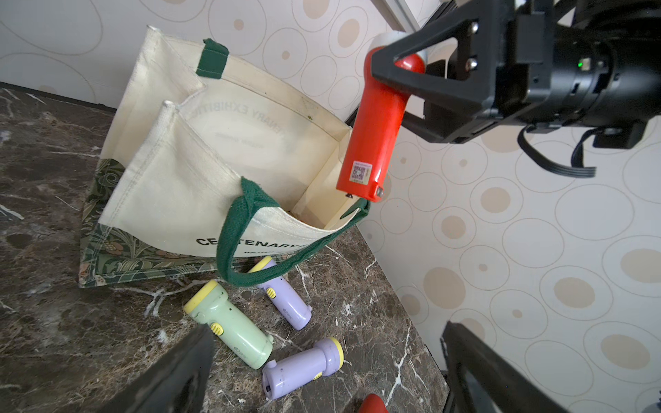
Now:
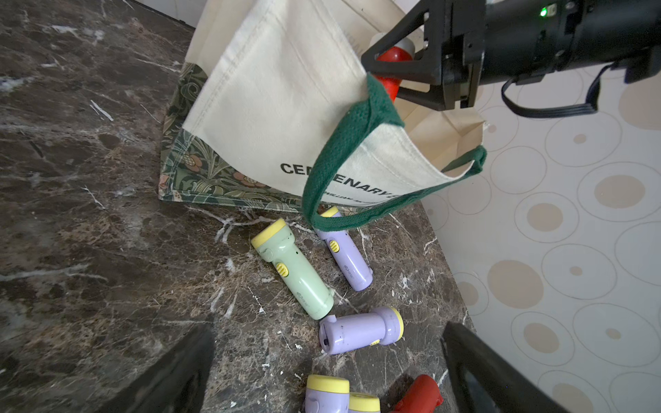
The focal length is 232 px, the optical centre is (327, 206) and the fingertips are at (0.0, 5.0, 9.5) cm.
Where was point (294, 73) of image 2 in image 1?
[189, 178]
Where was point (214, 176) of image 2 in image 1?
[137, 255]
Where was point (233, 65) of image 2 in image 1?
[138, 174]
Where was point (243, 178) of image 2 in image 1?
[166, 254]
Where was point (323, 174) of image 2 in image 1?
[226, 248]
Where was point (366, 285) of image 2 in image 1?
[306, 322]
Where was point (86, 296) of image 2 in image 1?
out of view
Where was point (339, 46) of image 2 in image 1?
[217, 161]
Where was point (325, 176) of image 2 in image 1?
[228, 249]
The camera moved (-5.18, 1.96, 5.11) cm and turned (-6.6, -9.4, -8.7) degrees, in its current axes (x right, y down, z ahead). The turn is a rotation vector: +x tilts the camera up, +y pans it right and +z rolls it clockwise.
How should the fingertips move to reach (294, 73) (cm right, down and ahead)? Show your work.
Same point in image 1: (189, 178)
Lens distortion: small, but non-square pixels can throw off triangulation
Estimated depth ≈ 14.2 cm
Right of the camera ≈ -2.0 cm
Down from the camera ≈ -7.6 cm
Offset = (right, down, depth) − fingertips = (-2.0, -7.6, 14.2) − (0.0, 5.0, 9.5) = (-2.0, -12.6, 4.7) cm
Is that point where the fingertips would close? no
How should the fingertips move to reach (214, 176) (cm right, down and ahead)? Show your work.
Same point in image 1: (137, 255)
Lens distortion: small, but non-square pixels can throw off triangulation
Estimated depth ≈ 23.6 cm
Right of the camera ≈ -11.5 cm
Down from the camera ≈ -2.9 cm
Offset = (right, down, depth) − fingertips = (-11.5, -2.9, 23.6) − (0.0, 5.0, 9.5) = (-11.5, -7.9, 14.1) cm
Is that point where the fingertips would close? no
